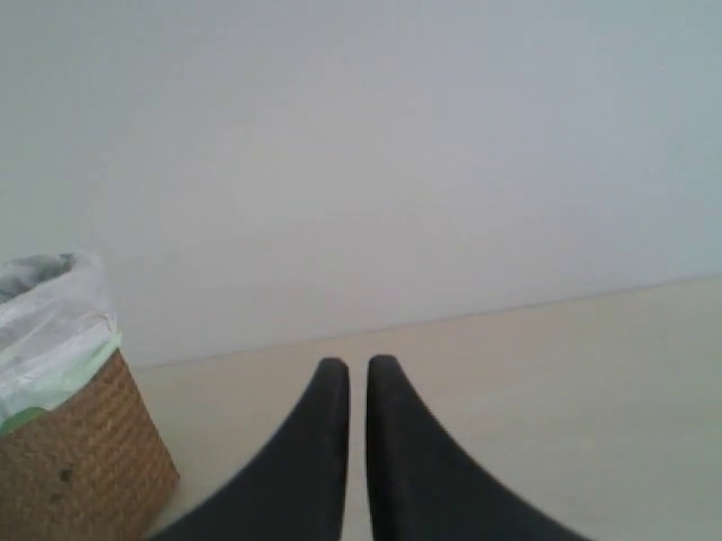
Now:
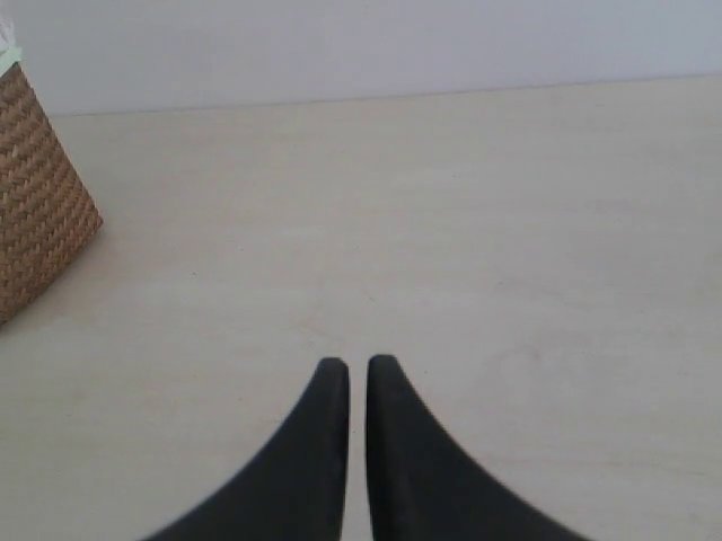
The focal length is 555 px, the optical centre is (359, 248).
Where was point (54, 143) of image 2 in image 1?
[141, 409]
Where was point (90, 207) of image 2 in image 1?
[169, 465]
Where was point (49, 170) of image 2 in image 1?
[135, 436]
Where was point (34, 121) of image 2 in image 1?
[126, 394]
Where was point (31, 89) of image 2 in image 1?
[125, 364]
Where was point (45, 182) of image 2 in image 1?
[132, 448]
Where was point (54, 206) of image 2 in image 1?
[138, 471]
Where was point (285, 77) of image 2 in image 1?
[341, 314]
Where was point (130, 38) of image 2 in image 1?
[205, 297]
